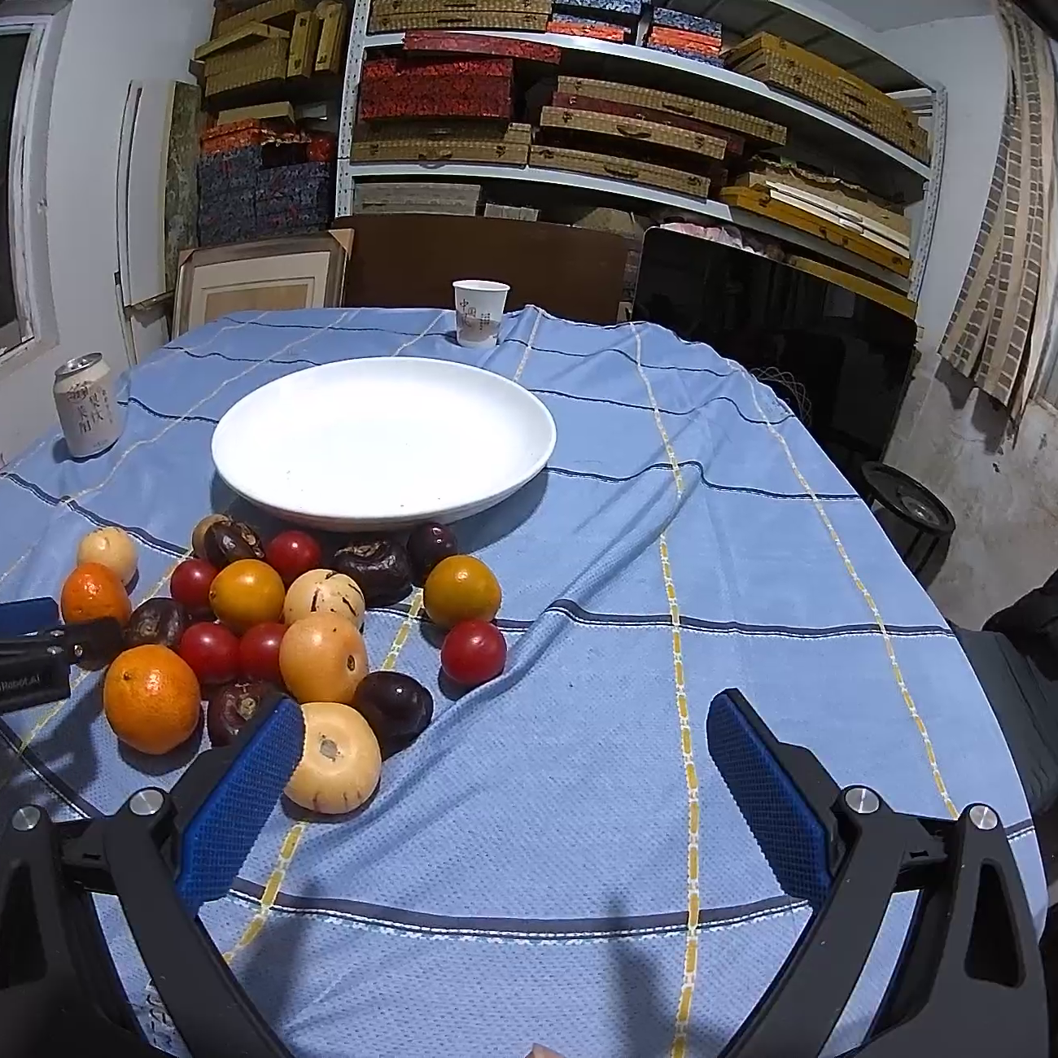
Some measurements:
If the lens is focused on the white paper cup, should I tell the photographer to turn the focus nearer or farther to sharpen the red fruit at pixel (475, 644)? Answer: nearer
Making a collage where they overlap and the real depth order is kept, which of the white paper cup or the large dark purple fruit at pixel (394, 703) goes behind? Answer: the white paper cup
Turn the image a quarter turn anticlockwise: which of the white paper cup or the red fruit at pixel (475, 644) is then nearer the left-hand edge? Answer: the white paper cup
